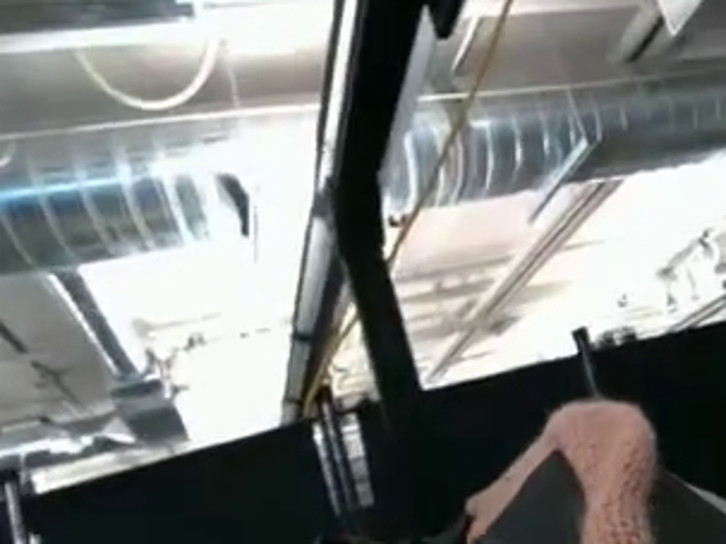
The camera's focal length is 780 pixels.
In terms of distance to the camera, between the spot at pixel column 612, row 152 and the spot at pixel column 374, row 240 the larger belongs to the spot at pixel column 612, row 152.
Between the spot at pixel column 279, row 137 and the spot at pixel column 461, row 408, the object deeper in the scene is the spot at pixel column 279, row 137.
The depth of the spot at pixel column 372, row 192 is 74 cm.
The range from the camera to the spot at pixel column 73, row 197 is 236 cm.
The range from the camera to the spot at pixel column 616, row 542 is 7 cm.
